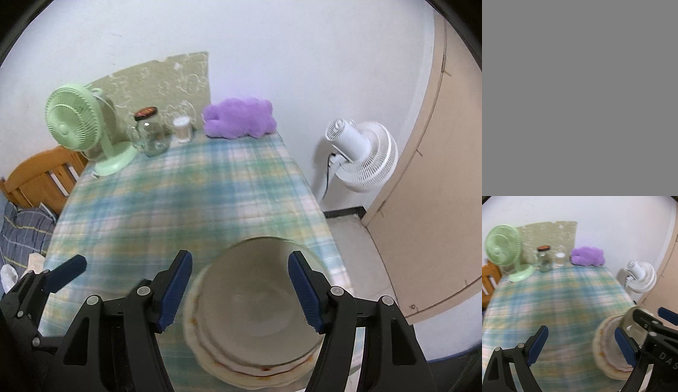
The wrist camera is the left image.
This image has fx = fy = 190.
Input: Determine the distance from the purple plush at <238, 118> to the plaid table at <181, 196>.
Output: 0.292 m
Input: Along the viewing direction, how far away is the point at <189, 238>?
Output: 0.333 m
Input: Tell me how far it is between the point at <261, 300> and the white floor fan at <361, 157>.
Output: 0.605 m
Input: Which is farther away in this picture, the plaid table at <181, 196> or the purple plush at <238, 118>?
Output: the purple plush
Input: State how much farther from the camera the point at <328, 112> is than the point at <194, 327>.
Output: 0.405 m
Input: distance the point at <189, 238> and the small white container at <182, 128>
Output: 0.353 m
